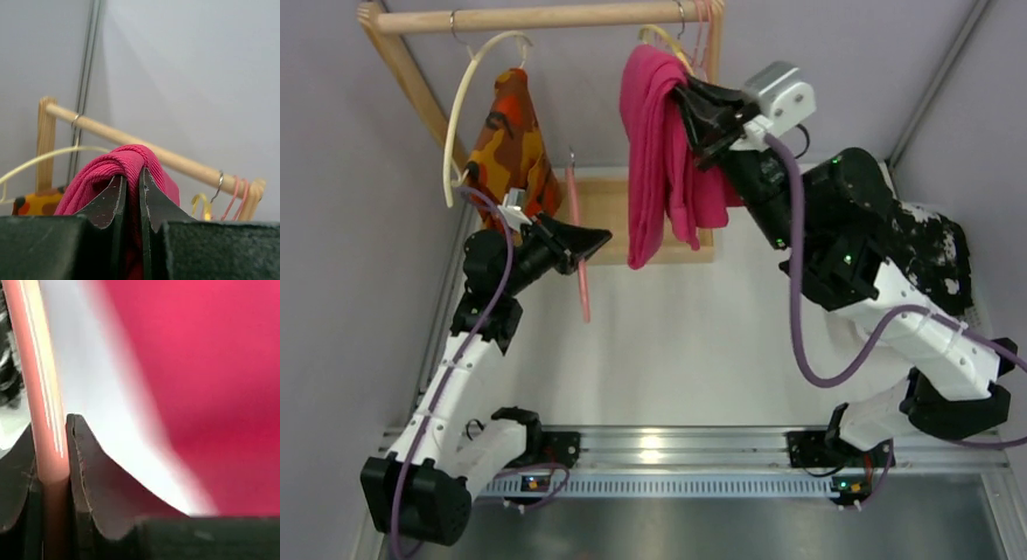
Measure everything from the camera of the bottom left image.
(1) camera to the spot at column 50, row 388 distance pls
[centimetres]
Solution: Roughly 9.1 cm from the viewpoint.
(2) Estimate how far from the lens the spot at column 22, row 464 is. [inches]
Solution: Close to 3.9 in.
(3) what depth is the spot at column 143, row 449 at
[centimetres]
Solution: Looks like 90.2 cm.
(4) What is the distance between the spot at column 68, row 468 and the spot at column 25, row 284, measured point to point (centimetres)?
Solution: I'd say 4.0 cm.
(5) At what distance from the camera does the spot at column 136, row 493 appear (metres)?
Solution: I'd estimate 0.088 m.
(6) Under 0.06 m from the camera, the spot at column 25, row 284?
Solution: No
